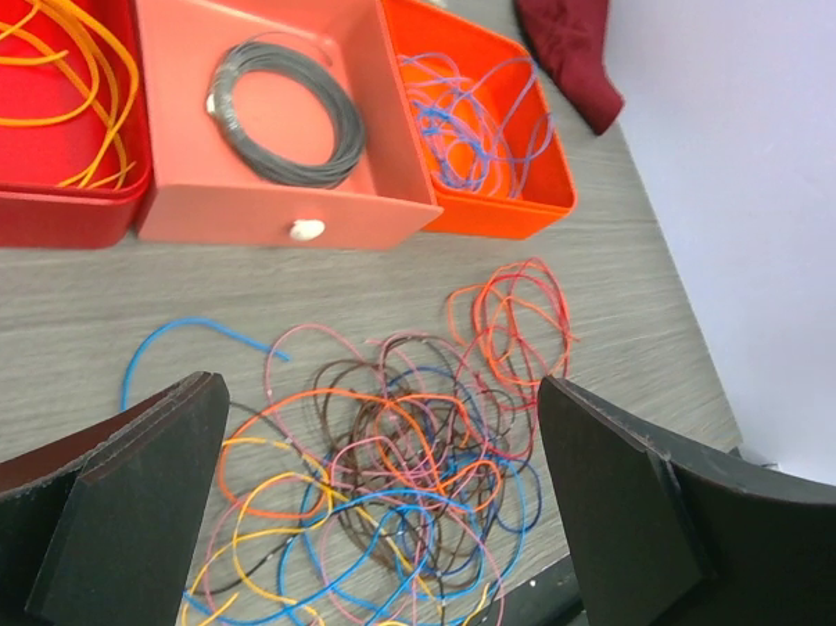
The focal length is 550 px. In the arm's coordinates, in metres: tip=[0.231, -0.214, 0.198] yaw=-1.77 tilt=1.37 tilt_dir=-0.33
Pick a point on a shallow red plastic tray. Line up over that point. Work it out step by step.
Shallow red plastic tray: at (9, 202)
Going straight down, the gripper lands at: (186, 485)
Gap right in the picture ≈ -0.108 m
Gap up in the picture ≈ 0.102 m
Picture right, in the arm's axes = (cos(yaw), sin(yaw)) = (cos(-1.77), sin(-1.77)) = (-0.198, -0.980)
Picture up, in the arm's axes = (-sin(yaw), cos(yaw)) = (0.980, -0.198)
Move = gap right × picture right + gap up × picture up = -0.108 × (-0.198, -0.980) + 0.102 × (0.980, -0.198) = (0.121, 0.086) m
Target = tip + move = (0.231, -0.214) + (0.121, 0.086) = (0.352, -0.128) m
Length of the move = √(0.121² + 0.086²) = 0.148 m
Lined up already (within 0.02 m)? 0.148 ≥ 0.02, so no
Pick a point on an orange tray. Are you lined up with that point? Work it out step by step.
Orange tray: at (422, 29)
Going straight down, the gripper lands at: (186, 485)
Gap right in the picture ≈ 0.123 m
Gap up in the picture ≈ 0.394 m
Picture right, in the arm's axes = (cos(yaw), sin(yaw)) = (cos(-1.77), sin(-1.77)) = (-0.198, -0.980)
Picture up, in the arm's axes = (-sin(yaw), cos(yaw)) = (0.980, -0.198)
Move = gap right × picture right + gap up × picture up = 0.123 × (-0.198, -0.980) + 0.394 × (0.980, -0.198) = (0.362, -0.199) m
Target = tip + move = (0.231, -0.214) + (0.362, -0.199) = (0.593, -0.413) m
Length of the move = √(0.362² + (-0.199)²) = 0.413 m
Lined up (within 0.02 m)? 0.413 ≥ 0.02, so no
